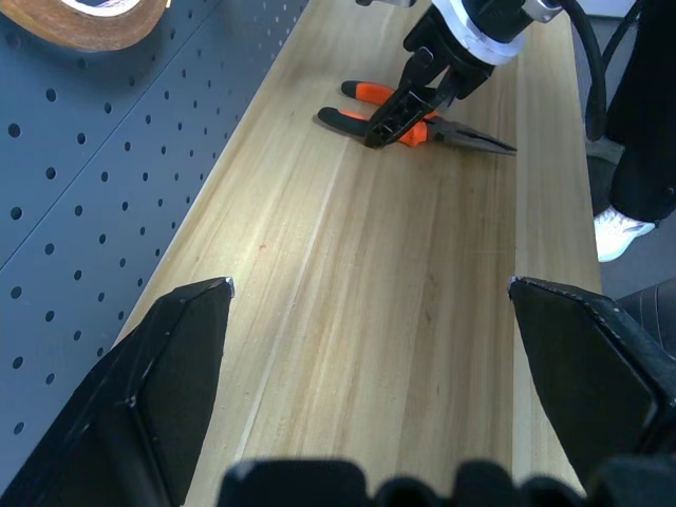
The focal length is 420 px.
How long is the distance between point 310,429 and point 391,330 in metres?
0.075

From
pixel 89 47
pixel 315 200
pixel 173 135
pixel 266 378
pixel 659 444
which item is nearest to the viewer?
pixel 659 444

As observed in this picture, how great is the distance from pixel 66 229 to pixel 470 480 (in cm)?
21.9

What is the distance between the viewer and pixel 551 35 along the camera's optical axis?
1.447 feet

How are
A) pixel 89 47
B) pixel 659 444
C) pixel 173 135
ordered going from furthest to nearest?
pixel 173 135, pixel 89 47, pixel 659 444

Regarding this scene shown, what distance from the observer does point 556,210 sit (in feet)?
1.012

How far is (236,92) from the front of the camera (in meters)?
0.352

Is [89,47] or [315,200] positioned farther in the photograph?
[315,200]

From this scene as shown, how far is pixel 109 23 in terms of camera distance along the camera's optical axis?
0.168 metres

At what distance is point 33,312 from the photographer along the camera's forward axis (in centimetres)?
19.4

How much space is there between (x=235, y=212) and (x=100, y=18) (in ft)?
0.528

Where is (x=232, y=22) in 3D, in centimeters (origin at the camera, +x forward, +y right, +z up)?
(32.1, -8.2, 18.4)

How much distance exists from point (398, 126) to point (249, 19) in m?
0.160

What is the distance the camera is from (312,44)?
1.423 ft

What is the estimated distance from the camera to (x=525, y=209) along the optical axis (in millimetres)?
309

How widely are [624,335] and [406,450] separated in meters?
0.176

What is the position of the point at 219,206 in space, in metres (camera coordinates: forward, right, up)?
(0.315, -0.090, 0.039)

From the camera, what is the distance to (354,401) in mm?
235

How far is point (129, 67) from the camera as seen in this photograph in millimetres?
223

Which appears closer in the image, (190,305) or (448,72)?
(190,305)

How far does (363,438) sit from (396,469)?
0.022 meters

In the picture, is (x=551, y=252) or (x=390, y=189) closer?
(x=551, y=252)

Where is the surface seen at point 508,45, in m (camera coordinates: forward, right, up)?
(0.253, 0.105, 0.131)
